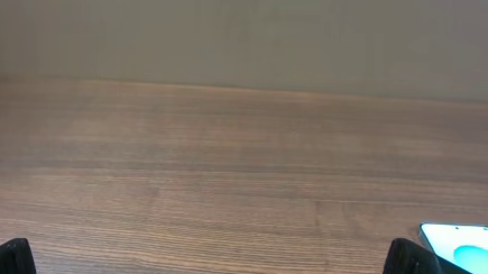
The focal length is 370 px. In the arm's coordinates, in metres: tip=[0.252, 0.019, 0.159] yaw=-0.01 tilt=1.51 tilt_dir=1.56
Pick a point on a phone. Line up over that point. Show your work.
Phone: pixel (471, 245)
Spot straight below the gripper: below the picture
Offset right in the picture ~ 0.237 m
Offset up in the picture ~ 0.163 m
Picture right, in the arm's axes = (cos(yaw), sin(yaw)) = (cos(-0.01), sin(-0.01)) = (1.000, -0.010)
Picture up, in the arm's axes = (-sin(yaw), cos(yaw)) = (0.010, 1.000)
Move = offset right * picture right + offset up * picture up = 0.237 * (1.000, -0.010) + 0.163 * (0.010, 1.000) = (0.239, 0.161) m
New position = tip + move = (0.252, 0.019) + (0.239, 0.161) = (0.491, 0.180) m
Distance to move = sqrt(0.239**2 + 0.161**2) = 0.288 m
Lined up already (within 0.02 m)? 0.288 >= 0.02, so no
